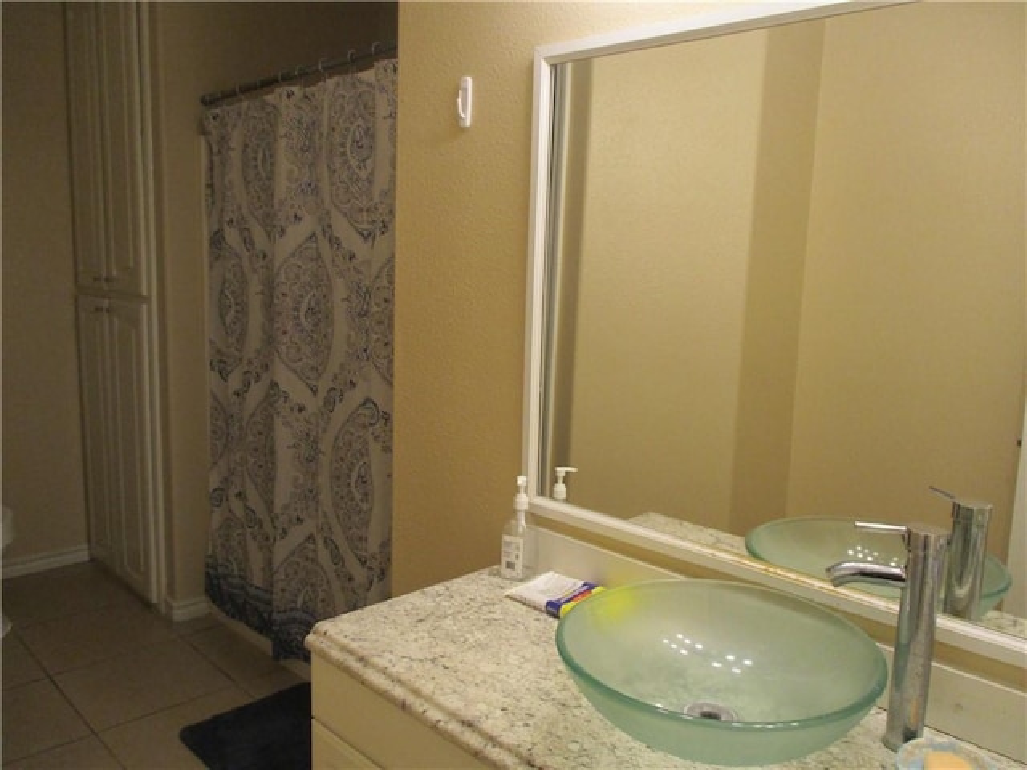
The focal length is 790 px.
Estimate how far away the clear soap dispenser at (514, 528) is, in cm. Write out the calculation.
Edges: (518, 475), (515, 579)
Real size ≈ 18.8 cm
Size in the image = √((518 - 515)² + (579 - 475)²) = 104 px
Depth = focal length · real size / size in the image = 790 · 18.8 / 104 = 142.8 cm
